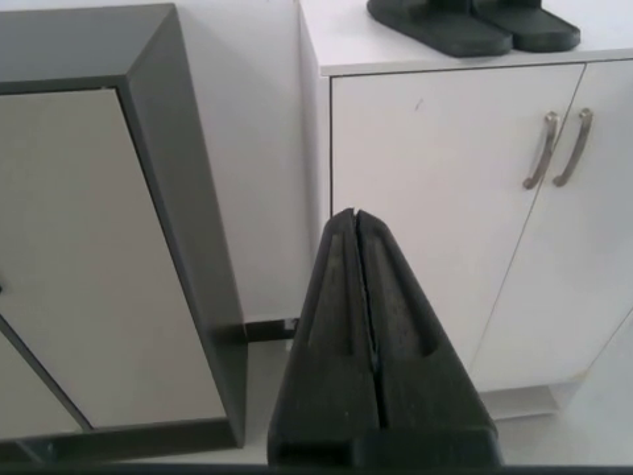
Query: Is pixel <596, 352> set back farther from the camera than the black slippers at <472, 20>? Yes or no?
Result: Yes.
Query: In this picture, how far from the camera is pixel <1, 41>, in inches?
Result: 19.2 inches.
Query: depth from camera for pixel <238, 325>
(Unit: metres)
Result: 1.039 metres.
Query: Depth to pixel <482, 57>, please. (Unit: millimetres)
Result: 429 millimetres.
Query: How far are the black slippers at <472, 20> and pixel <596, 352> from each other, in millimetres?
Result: 745 millimetres.
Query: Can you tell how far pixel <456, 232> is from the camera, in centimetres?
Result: 59.0 centimetres.
